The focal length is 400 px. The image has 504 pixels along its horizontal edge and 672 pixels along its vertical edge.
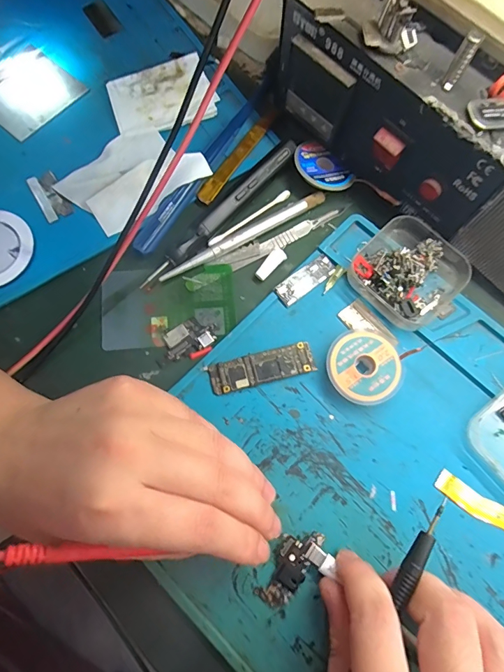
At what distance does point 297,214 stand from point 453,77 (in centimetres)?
11.4

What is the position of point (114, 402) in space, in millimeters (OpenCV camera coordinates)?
(-65, 31, 186)

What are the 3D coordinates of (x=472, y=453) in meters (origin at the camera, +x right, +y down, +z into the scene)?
(0.130, 0.069, 0.235)

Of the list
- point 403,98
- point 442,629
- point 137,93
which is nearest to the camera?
point 442,629

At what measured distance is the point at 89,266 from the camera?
0.27m

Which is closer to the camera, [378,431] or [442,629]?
[442,629]

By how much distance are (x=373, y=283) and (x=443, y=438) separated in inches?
4.04

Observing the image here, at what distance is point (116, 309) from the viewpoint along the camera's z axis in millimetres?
258

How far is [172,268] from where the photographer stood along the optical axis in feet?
0.85

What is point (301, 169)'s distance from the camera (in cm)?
27.3

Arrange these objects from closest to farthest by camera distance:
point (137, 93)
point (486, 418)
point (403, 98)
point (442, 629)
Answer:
point (442, 629), point (403, 98), point (486, 418), point (137, 93)

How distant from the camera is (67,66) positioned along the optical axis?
307mm

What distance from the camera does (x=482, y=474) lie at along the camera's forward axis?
232 mm

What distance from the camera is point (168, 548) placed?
163 millimetres

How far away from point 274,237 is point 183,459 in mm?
165

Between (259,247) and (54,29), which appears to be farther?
(54,29)

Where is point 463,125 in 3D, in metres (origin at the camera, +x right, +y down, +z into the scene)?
(0.106, -0.105, 0.199)

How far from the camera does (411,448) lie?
0.24 meters

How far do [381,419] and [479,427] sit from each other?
58 millimetres

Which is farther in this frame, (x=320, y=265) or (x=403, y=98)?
(x=320, y=265)

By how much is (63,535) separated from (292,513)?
0.388 feet

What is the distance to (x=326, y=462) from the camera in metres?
0.23

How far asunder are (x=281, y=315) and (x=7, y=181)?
8.38 inches
